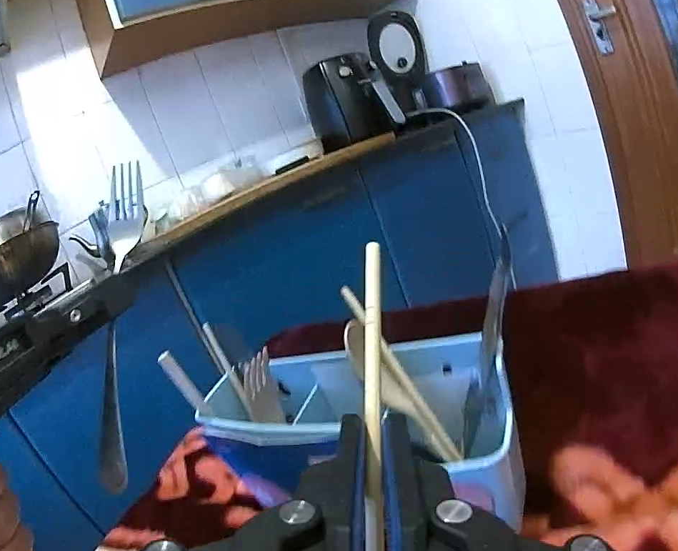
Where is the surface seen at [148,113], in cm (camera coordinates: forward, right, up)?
(115.6, -56.8, 48.7)

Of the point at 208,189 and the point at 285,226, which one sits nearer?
the point at 285,226

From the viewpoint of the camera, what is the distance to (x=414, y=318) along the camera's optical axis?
529mm

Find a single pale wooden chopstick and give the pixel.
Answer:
(372, 321)

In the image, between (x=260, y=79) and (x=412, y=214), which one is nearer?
(x=412, y=214)

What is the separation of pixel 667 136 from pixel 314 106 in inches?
42.38

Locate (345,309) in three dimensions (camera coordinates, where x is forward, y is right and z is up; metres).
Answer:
(0.949, 0.014, -0.073)

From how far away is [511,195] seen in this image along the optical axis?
133.6cm

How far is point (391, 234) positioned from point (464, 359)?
0.805 meters

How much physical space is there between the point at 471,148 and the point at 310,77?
520 millimetres

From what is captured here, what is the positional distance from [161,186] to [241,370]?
104.9cm

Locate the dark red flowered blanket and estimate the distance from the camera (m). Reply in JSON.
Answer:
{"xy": [640, 392], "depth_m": 0.257}

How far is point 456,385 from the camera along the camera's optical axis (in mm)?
241

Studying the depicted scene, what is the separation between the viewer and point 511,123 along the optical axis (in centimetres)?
134.5

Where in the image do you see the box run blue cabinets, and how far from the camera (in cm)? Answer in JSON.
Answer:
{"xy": [296, 264], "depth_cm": 87.6}

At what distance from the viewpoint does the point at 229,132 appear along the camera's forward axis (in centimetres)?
131.2

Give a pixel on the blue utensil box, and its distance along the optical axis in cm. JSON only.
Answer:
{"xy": [287, 452], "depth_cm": 21.7}

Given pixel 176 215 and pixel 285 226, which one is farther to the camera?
pixel 176 215

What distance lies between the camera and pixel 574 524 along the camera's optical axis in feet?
0.691

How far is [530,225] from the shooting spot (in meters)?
1.413

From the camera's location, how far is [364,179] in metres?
0.978

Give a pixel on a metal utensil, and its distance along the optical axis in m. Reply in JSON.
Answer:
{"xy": [494, 321], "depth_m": 0.206}
